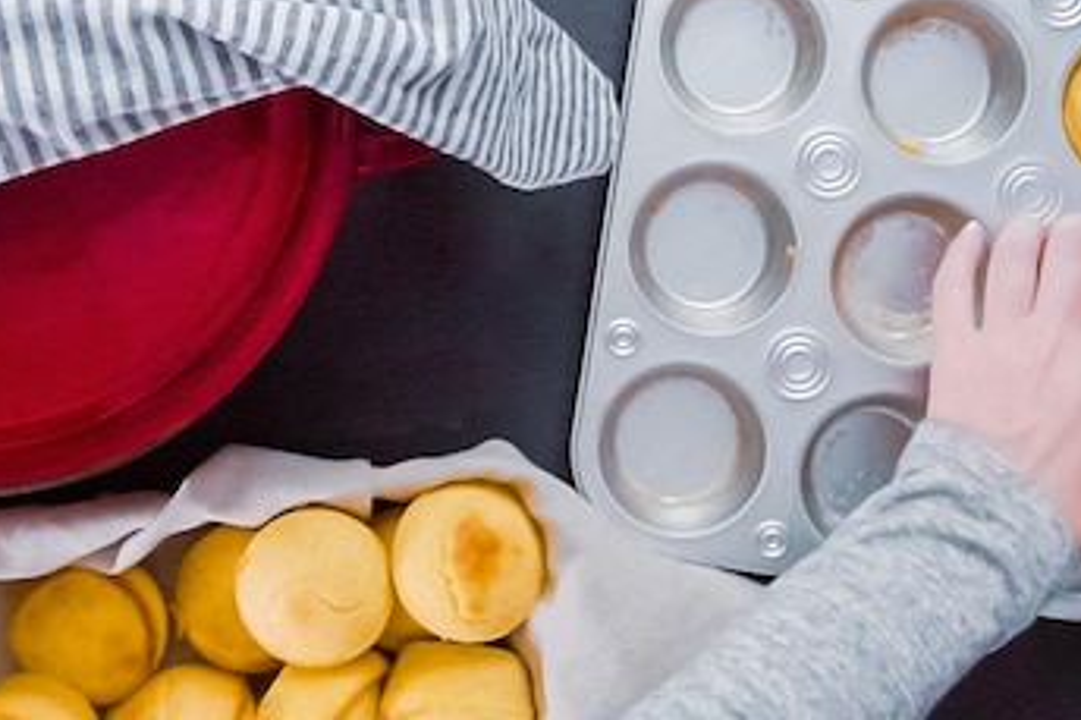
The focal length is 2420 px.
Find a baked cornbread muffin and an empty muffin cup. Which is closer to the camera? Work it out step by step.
Baked cornbread muffin: at (315, 586), depth ~ 98.4 cm
Empty muffin cup: at (894, 275), depth ~ 109.8 cm
Depths: 98.4 < 109.8
Answer: baked cornbread muffin
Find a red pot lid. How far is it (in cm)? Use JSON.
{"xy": [54, 246], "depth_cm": 89.6}
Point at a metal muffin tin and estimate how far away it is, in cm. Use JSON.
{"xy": [875, 133], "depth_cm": 105.8}
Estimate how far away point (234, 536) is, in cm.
102.7
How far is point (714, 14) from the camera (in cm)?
109.5
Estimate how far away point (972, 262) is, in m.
1.051
